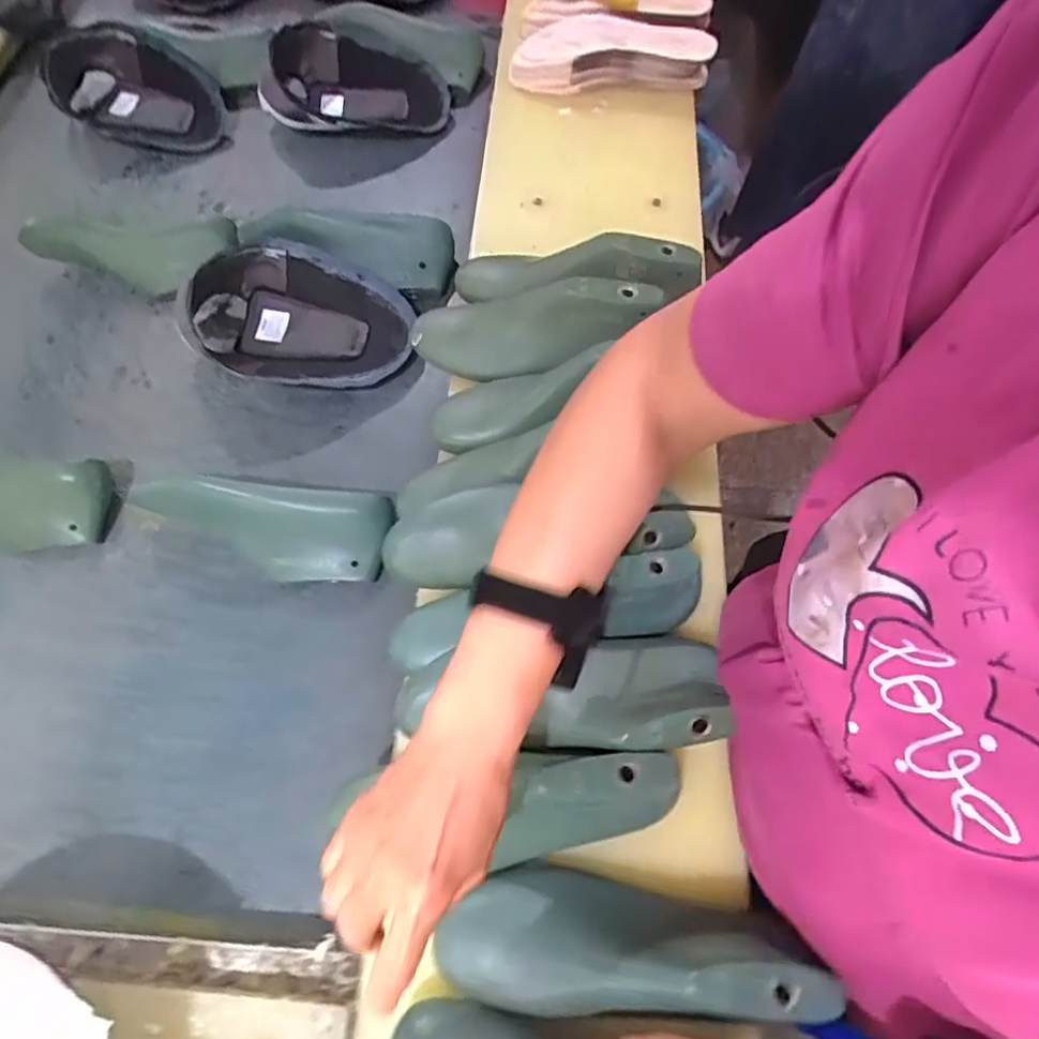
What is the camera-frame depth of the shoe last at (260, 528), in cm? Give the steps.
Edge pixels: (127, 499), (392, 525)
Actual size across the view ≈ 25.6 cm
Apparent size = √((392 − 127)² + (525 − 499)²) = 266 px
Focal length ≈ 660 px
Depth = focal length × actual size / apparent size = 660 × 25.6 / 266 = 63.5 cm
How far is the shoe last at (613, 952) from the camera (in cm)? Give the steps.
Edge pixels: (436, 962), (828, 970)
Actual size across the view ≈ 25.2 cm
Apparent size = √((828 − 436)² + (970 − 962)²) = 392 px
Depth = focal length × actual size / apparent size = 660 × 25.2 / 392 = 42.4 cm
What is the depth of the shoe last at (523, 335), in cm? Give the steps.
Edge pixels: (417, 354), (664, 297)
Actual size across the view ≈ 25.4 cm
Apparent size = √((664 − 417)² + (354 − 297)²) = 253 px
Depth = focal length × actual size / apparent size = 660 × 25.4 / 253 = 66.3 cm
